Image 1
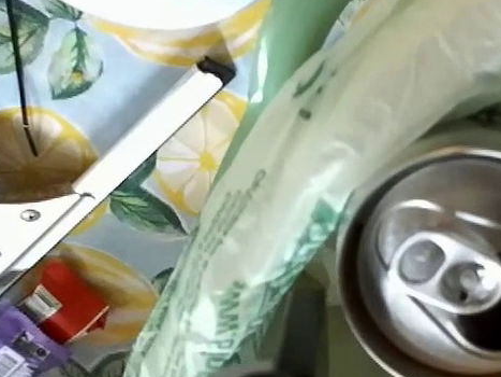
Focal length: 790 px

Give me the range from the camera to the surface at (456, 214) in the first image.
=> Approx. 147 millimeters
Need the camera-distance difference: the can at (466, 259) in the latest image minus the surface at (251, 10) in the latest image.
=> Approx. -214 millimeters
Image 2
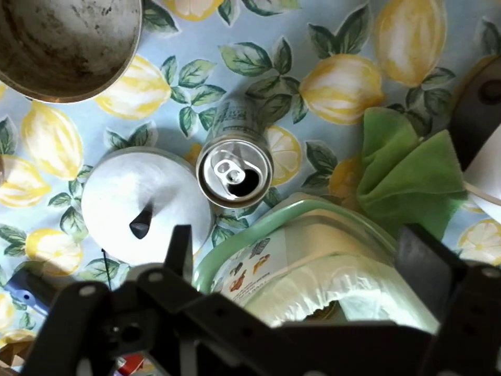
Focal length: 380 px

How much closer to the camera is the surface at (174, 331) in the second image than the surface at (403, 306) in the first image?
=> 59 millimeters
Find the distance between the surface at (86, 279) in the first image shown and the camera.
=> Approx. 464 millimeters
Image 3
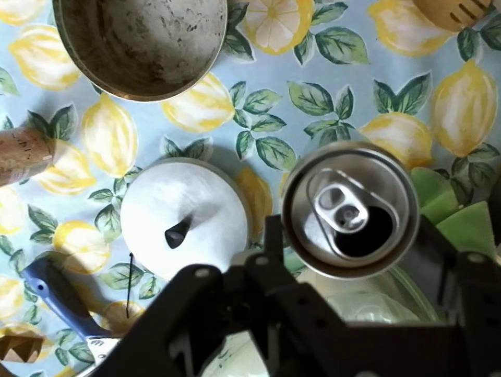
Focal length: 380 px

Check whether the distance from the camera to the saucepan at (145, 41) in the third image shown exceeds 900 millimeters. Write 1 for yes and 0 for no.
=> 0
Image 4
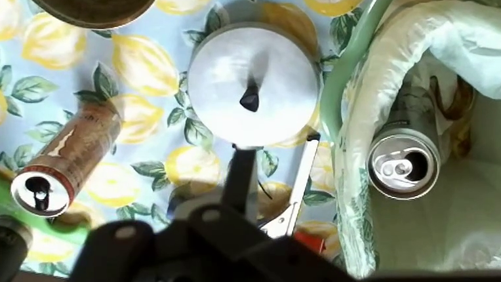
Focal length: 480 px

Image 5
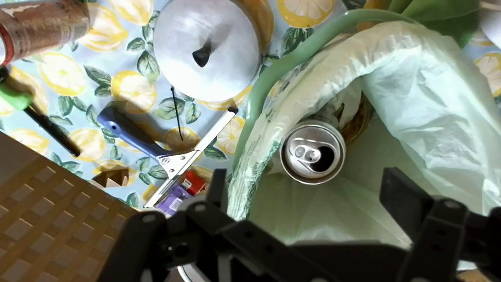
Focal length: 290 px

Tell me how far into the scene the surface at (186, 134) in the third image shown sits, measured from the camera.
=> Approx. 438 millimeters
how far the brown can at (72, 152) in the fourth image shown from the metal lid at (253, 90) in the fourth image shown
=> Approx. 199 millimeters
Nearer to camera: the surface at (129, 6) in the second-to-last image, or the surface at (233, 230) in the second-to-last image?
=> The surface at (233, 230) in the second-to-last image
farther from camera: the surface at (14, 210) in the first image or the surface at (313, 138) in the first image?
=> The surface at (14, 210) in the first image
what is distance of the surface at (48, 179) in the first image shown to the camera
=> Approx. 434 millimeters
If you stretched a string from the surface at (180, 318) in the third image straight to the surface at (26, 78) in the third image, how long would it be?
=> Approx. 457 millimeters
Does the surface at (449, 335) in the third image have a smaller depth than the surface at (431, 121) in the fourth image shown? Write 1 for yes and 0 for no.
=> 1
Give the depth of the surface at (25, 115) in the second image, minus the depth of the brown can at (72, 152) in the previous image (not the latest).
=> -113 millimeters
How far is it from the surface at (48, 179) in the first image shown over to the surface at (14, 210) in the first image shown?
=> Approx. 24 millimeters
